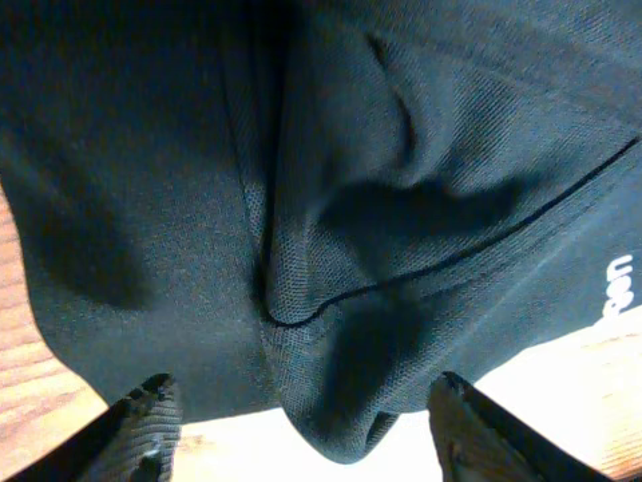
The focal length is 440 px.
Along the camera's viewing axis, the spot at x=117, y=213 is 11 centimeters out.
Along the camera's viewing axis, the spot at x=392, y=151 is 11 centimeters out.
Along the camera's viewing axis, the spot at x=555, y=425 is 22 centimeters out.
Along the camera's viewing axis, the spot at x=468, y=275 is 11 centimeters out.
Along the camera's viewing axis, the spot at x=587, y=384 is 21 centimeters out.
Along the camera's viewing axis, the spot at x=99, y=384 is 13 centimeters out.
